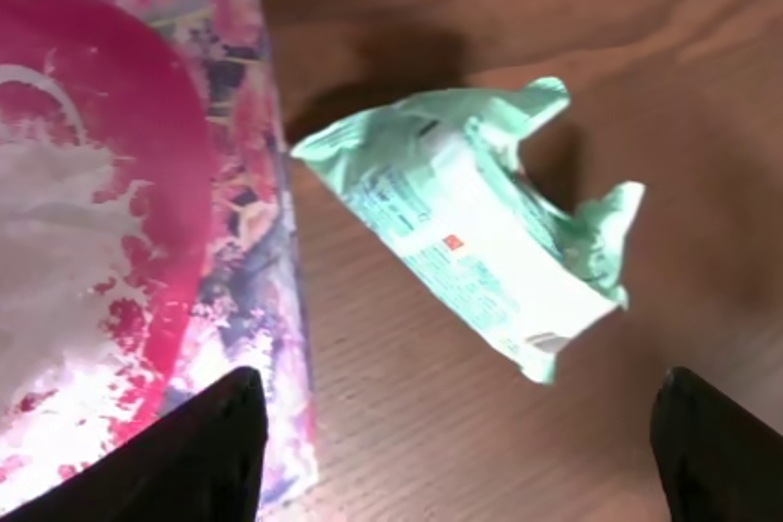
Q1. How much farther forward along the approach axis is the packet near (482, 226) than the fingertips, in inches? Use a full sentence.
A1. Projected onto the approach axis, the distance from the fingertips to the packet near (482, 226) comes to 3.0 in.

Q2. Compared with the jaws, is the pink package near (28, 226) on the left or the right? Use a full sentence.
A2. To bring the tool in line with the pink package near (28, 226), nudge it left.

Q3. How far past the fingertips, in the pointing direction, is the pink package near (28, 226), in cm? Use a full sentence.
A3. Counting only the direction the gripper points, the pink package near (28, 226) is ahead of the jaw tips by 1.8 cm.

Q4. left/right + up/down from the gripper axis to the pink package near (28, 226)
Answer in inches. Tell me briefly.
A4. Move 2.9 in left and 0.9 in up.

